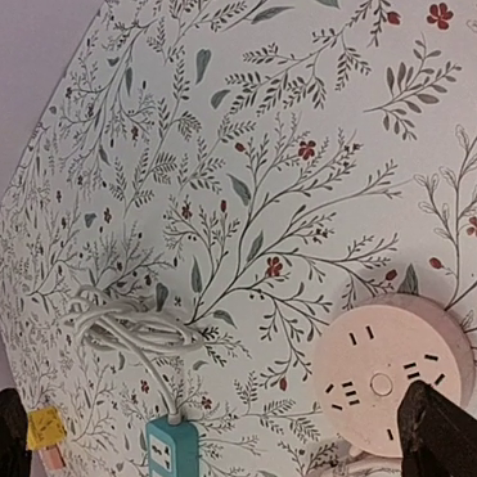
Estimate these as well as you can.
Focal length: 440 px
If the teal power strip stays put and the round pink socket is nudged sideways toward it, is the round pink socket nudged right or left?
(A) right (B) left
Answer: B
First claim: the teal power strip is closer to the camera than the round pink socket. Second claim: the round pink socket is closer to the camera than the teal power strip. Which should be rejected, the first claim or the second claim?
(A) the first claim (B) the second claim
Answer: A
Numbering them 1 and 2 from the right in this photo, which gets number 1, the round pink socket or the teal power strip?
(A) the round pink socket (B) the teal power strip
Answer: A
If pixel size alone were used to judge real size, would that method underestimate or overestimate the teal power strip relative to the round pink socket?
(A) underestimate (B) overestimate
Answer: A
